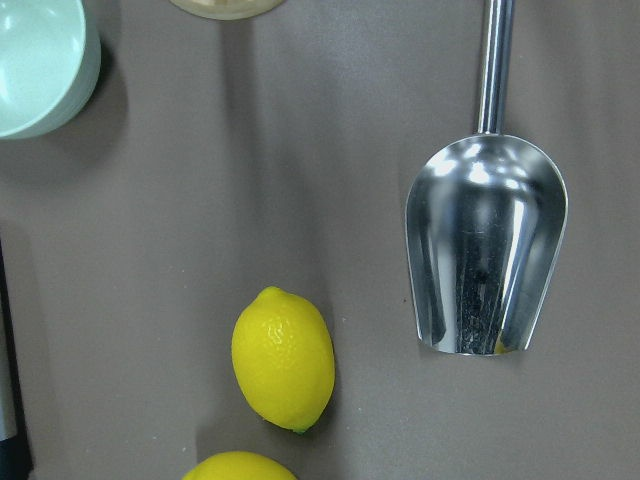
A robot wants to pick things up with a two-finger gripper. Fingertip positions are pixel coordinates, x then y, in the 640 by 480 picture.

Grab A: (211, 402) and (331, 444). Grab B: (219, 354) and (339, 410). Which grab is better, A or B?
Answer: B

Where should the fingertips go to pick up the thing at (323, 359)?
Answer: [[237, 311], [337, 403]]

